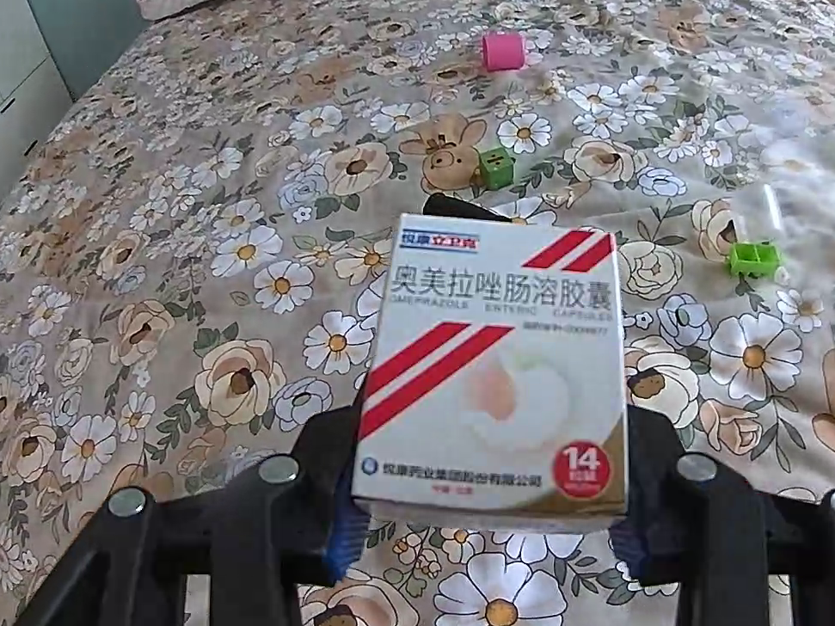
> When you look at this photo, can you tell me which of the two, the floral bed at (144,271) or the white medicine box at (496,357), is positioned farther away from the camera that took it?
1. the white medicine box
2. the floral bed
2
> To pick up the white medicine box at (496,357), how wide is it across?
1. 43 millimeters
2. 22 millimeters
1
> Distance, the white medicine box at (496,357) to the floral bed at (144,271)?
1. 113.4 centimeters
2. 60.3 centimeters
2
